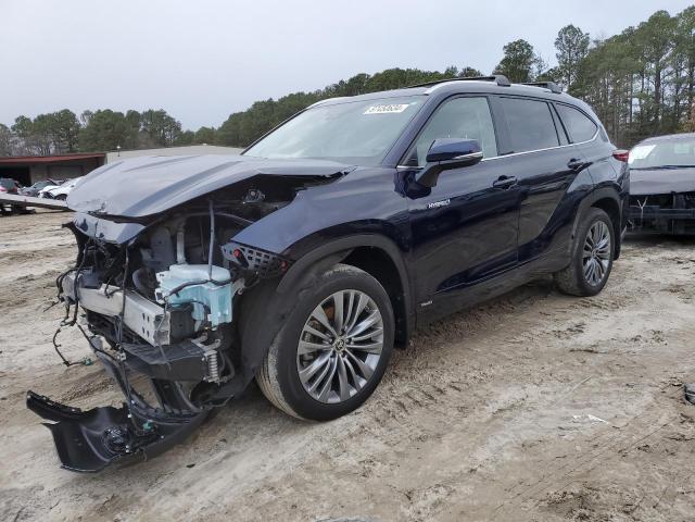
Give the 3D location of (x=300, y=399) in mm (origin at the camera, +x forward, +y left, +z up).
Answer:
(2898, 251, -736)

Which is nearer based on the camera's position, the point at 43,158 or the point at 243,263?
the point at 243,263

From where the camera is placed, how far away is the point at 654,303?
17.0ft

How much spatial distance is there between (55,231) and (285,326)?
13217 millimetres

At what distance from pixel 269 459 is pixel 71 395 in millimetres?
1632

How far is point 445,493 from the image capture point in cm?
250

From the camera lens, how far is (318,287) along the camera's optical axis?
287cm

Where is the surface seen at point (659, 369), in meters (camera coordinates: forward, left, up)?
(3.69, -2.11, -0.73)

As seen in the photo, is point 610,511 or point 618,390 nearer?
point 610,511

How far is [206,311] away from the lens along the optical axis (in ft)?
8.48

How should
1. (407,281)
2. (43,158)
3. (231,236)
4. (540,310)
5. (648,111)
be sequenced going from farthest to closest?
(648,111)
(43,158)
(540,310)
(407,281)
(231,236)

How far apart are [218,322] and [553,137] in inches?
137

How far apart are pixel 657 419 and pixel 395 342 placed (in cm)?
152

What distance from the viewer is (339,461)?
2764 mm

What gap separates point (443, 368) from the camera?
3791mm

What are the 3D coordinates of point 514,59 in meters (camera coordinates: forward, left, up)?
(60.12, -18.39, 22.22)

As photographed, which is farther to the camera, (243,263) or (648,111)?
(648,111)

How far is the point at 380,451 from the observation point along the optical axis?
2822 mm

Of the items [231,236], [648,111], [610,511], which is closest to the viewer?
[610,511]

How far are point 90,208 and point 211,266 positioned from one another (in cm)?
96

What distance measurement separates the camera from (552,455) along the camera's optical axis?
275 cm

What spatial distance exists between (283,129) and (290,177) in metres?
1.94

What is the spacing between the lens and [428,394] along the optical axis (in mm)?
3424
